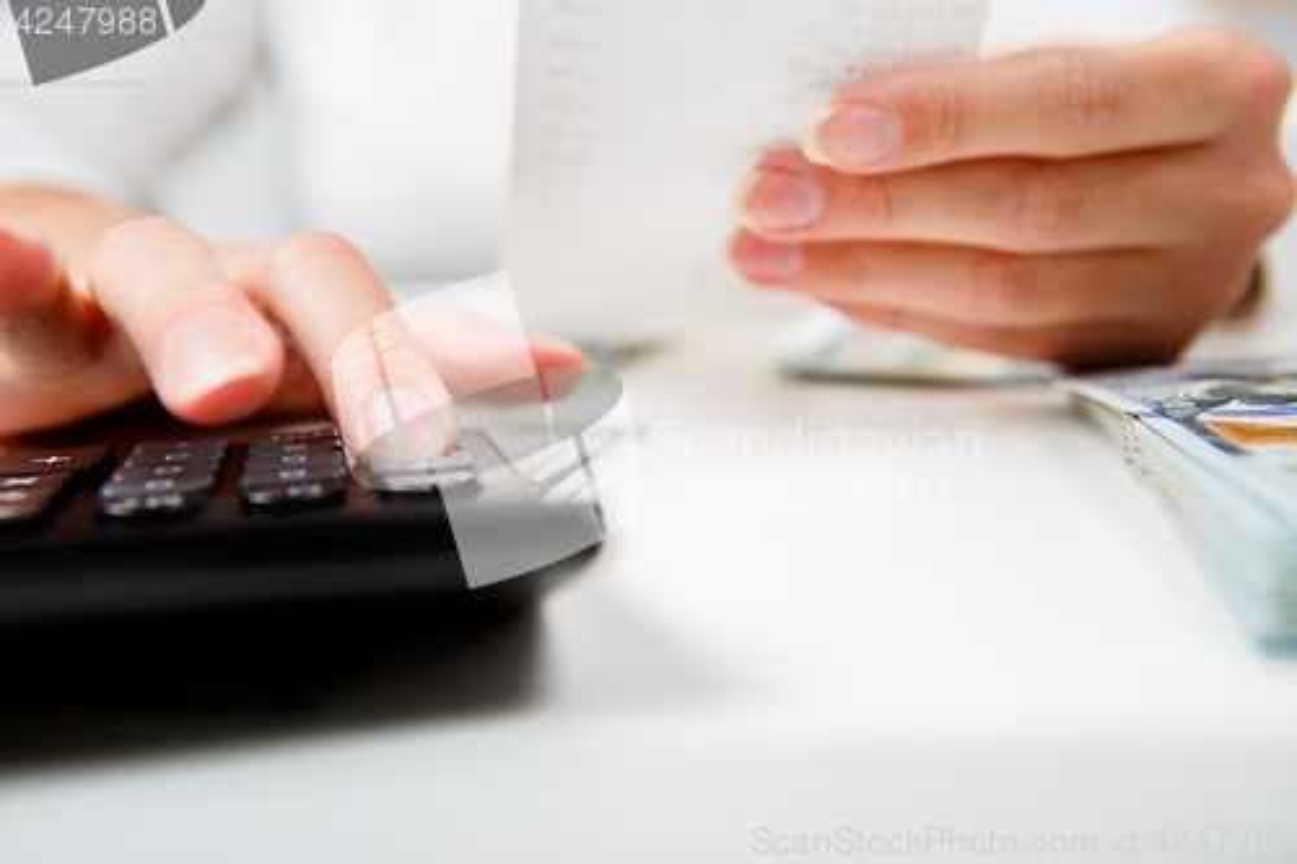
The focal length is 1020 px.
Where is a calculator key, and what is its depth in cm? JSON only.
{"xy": [156, 486], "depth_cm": 14.4}
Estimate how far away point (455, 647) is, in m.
0.144
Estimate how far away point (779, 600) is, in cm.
15.5
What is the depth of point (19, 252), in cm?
17.5
